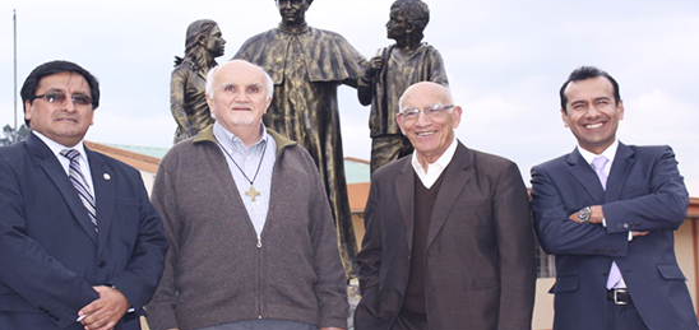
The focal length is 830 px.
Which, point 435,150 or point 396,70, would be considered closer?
point 435,150

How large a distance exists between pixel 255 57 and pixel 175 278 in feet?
9.12

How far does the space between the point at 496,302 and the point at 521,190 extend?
18.5 inches

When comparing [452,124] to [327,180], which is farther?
[327,180]

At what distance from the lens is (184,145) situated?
3.56m

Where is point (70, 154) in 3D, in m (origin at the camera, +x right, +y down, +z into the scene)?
(-1.10, -0.04, 3.25)

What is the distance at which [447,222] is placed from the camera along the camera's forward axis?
3.38m

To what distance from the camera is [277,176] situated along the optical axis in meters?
3.50

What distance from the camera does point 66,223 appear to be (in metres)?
3.05

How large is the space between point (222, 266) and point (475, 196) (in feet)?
3.48

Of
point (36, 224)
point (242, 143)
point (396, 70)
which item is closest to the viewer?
point (36, 224)

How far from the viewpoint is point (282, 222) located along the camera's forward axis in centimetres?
340

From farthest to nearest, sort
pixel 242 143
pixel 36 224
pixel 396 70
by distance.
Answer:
pixel 396 70, pixel 242 143, pixel 36 224

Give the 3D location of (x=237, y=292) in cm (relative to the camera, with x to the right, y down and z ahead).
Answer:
(-44, 51, 330)

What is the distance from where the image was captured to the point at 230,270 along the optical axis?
10.9 ft

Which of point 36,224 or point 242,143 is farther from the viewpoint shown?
point 242,143

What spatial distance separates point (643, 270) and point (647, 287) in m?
0.07

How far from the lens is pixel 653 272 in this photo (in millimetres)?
3515

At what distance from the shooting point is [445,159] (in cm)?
353

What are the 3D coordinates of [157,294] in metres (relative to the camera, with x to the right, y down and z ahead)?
(-0.77, 0.52, 3.31)

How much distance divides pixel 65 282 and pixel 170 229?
24.9 inches

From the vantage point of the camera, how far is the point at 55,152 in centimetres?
322

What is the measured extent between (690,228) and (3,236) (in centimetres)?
1634
